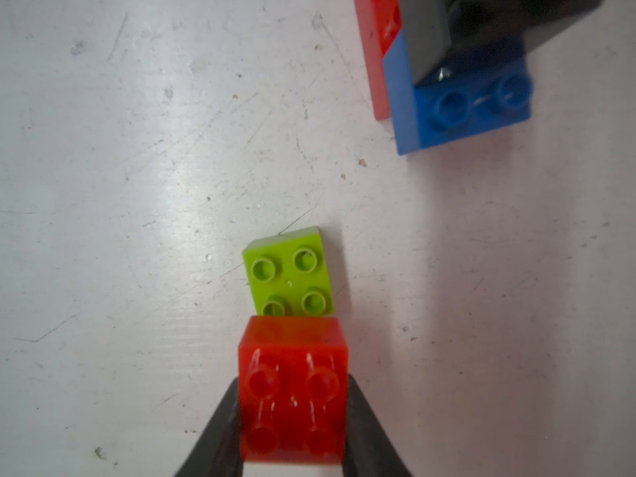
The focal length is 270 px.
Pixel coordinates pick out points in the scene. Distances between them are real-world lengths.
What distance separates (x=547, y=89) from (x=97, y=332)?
23.3 cm

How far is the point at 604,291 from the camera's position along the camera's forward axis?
137 millimetres

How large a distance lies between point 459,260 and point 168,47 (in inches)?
6.15

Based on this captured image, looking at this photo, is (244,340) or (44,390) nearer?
(244,340)

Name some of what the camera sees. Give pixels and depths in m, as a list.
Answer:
- blue brick (463, 108): 0.079 m

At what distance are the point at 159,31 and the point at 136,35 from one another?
0.010 metres

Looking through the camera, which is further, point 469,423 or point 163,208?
point 469,423

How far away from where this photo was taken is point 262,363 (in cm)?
8.0

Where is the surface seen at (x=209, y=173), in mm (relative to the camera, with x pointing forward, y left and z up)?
(118, 50, 28)

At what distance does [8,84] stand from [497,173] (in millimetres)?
221

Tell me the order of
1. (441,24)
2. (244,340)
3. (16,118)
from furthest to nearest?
(16,118) → (244,340) → (441,24)

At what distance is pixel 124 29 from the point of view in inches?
4.21

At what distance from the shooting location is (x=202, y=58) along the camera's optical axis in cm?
11.0

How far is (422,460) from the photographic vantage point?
0.148m

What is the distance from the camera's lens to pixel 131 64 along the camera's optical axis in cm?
10.9

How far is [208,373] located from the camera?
0.134 meters

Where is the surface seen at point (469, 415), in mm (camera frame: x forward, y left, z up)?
(144, -77, -85)

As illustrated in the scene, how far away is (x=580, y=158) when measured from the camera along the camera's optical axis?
0.126 metres
